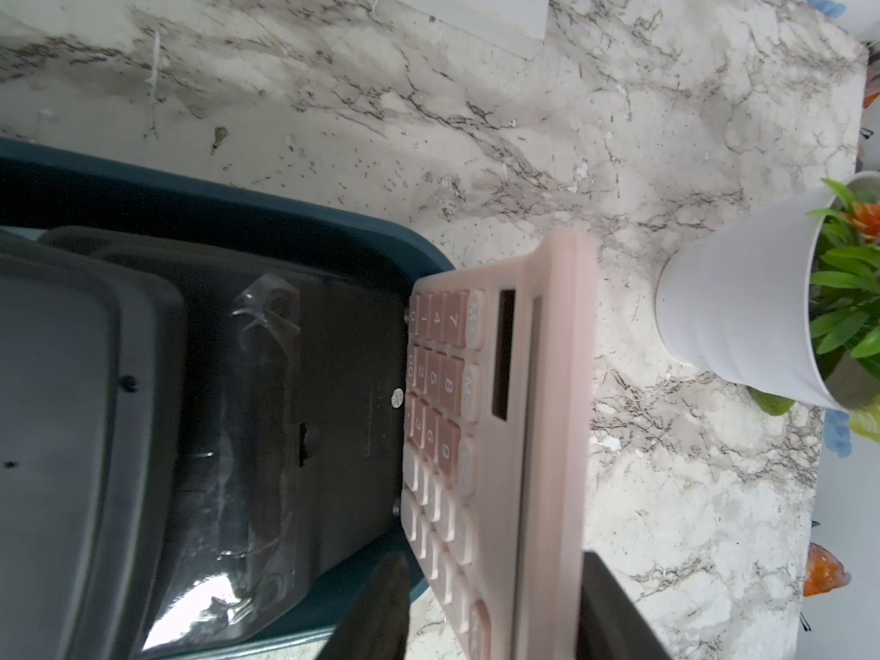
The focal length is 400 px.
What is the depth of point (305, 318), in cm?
13.2
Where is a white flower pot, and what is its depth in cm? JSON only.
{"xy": [732, 295], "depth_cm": 24.7}
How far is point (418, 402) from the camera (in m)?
0.161
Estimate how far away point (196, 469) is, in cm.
11.3
